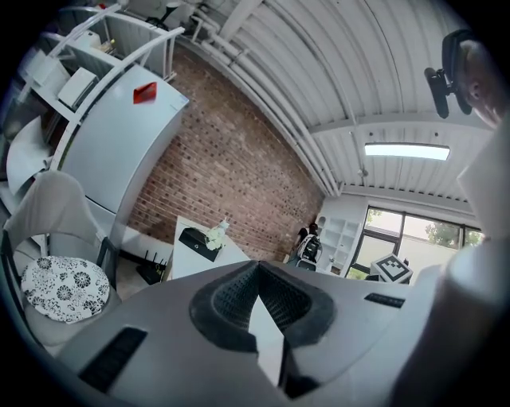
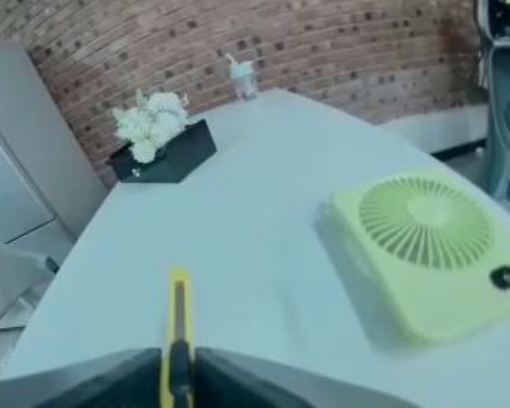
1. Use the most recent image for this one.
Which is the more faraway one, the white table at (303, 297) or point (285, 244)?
point (285, 244)
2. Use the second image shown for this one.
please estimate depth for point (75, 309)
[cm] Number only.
22
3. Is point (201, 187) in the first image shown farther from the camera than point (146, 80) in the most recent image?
yes
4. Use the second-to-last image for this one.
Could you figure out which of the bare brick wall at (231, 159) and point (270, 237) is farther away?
point (270, 237)
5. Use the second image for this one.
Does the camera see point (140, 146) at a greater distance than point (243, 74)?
no
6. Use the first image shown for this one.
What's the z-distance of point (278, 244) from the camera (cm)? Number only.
228
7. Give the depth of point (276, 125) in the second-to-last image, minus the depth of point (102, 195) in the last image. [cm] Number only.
62
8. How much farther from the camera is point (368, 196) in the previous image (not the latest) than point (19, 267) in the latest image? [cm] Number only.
178
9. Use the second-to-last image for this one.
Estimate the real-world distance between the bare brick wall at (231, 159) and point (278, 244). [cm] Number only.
177
